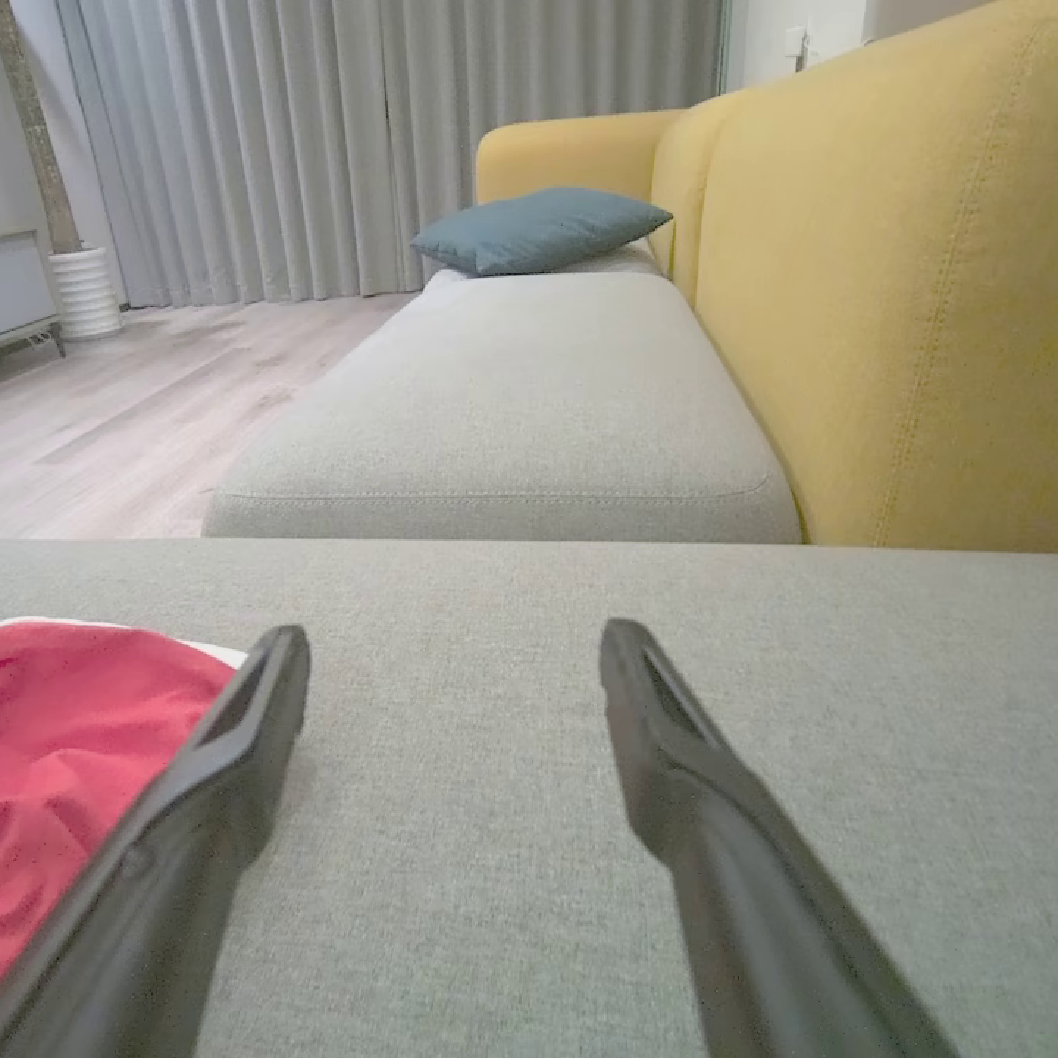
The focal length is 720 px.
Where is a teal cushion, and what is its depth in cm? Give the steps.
Location: (532, 232)
Endpoints: (433, 257), (652, 205)
Size in pixels = sqrt((652 - 433)^2 + (257 - 205)^2) = 225 px
Real size ≈ 50.9 cm
Depth = focal length * real size / size in pixels = 720 * 50.9 / 225 = 162.9 cm
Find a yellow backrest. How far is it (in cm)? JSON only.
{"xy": [1041, 299], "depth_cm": 43.0}
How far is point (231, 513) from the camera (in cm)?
68.4
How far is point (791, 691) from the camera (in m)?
0.306
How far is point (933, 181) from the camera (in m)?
0.450
